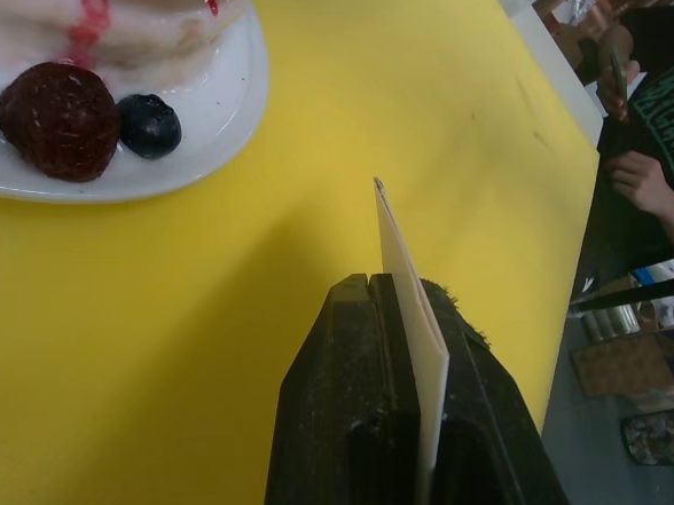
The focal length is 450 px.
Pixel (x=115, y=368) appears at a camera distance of 86mm.
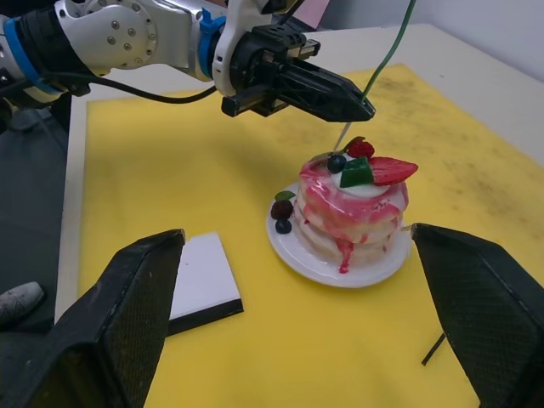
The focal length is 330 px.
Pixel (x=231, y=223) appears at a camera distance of 296mm.
